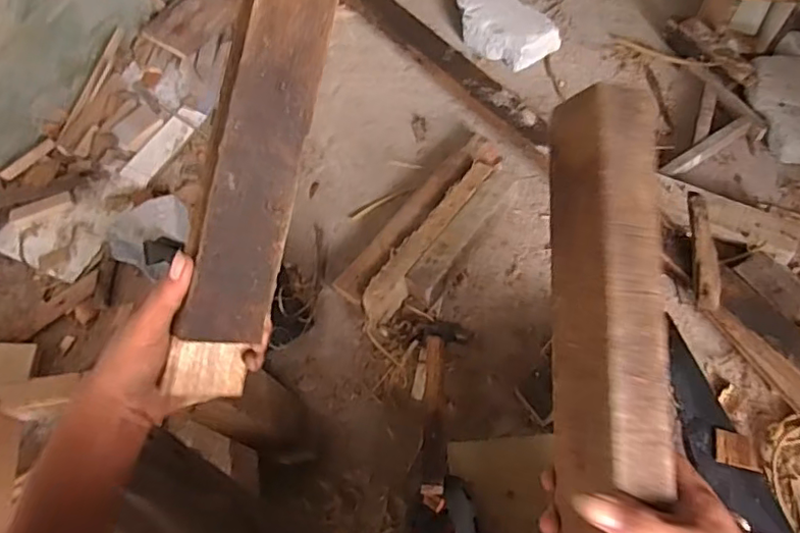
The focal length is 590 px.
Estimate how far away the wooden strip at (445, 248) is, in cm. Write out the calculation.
Edge pixels: (500, 159), (373, 328)
Real span ≈ 33.7 cm
Span in the image = √((500 - 373)² + (328 - 159)²) = 211 px
Distance from the camera = focal length × real span / span in the image = 590 × 33.7 / 211 = 94.2 cm
